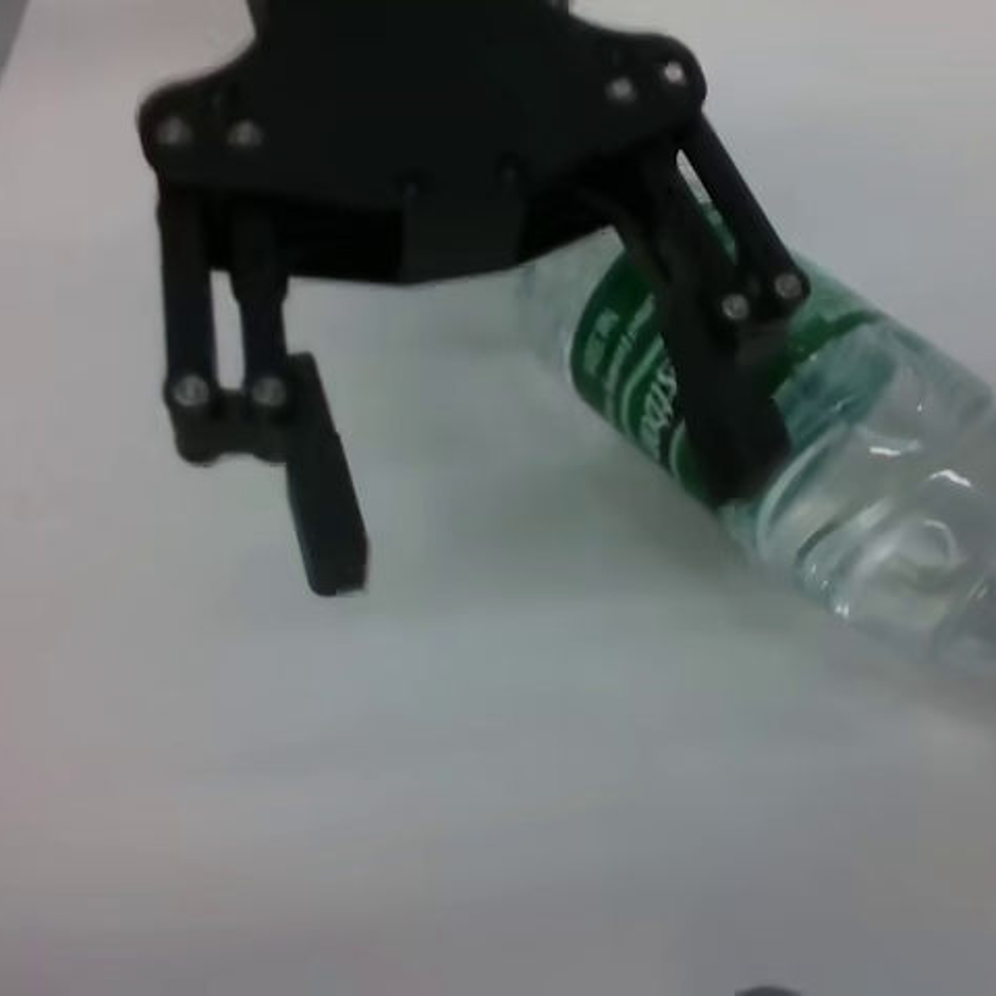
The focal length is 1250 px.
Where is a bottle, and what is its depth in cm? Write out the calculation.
Pixel: (851, 478)
Opposite edges: (794, 582), (950, 359)
Span in pixels = sqrt((950 - 794)^2 + (582 - 359)^2) = 272 px
Real span: about 5.7 cm
Distance = focal length * real span / span in pixels = 1250 * 5.7 / 272 = 26.2 cm
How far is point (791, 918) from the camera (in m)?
0.248
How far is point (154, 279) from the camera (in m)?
0.372
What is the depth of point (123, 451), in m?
0.330
